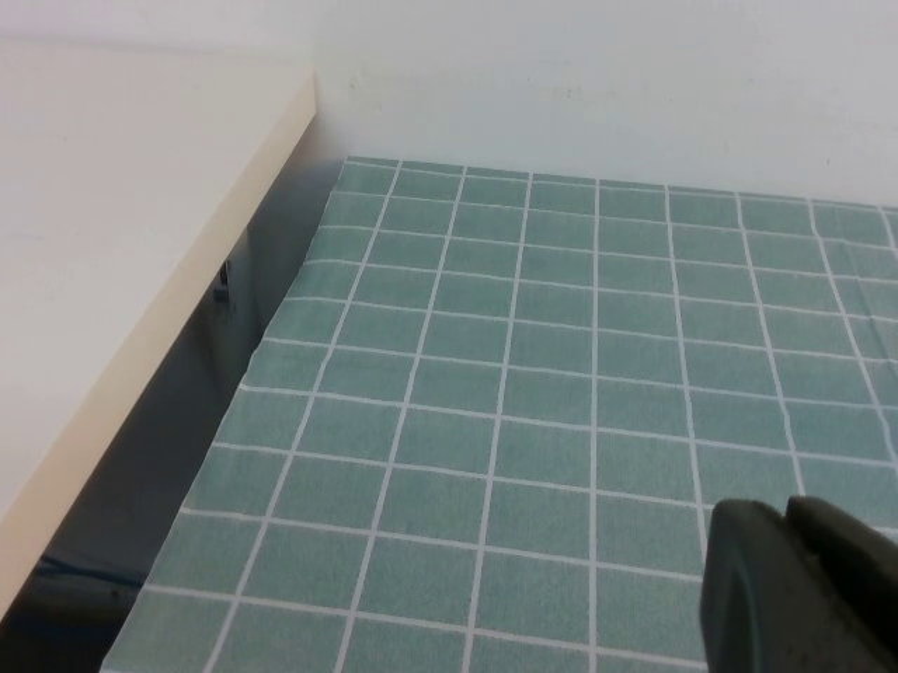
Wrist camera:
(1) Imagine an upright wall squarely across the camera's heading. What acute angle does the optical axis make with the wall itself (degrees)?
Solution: 51
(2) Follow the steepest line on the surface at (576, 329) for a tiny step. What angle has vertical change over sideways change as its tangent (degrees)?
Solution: 0
